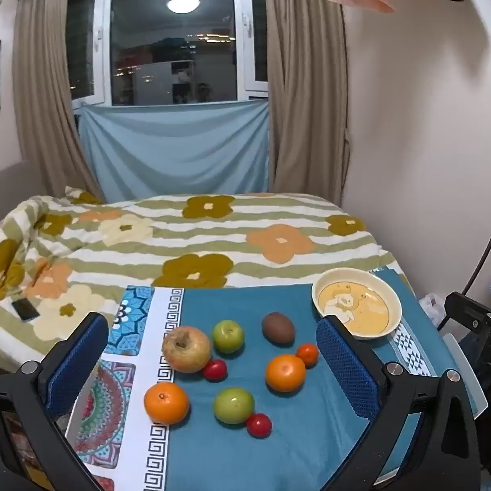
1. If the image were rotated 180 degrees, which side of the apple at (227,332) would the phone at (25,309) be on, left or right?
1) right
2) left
1)
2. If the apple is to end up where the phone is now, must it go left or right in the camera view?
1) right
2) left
2)
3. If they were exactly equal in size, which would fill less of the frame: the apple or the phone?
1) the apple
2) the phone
2)
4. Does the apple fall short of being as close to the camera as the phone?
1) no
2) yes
1)
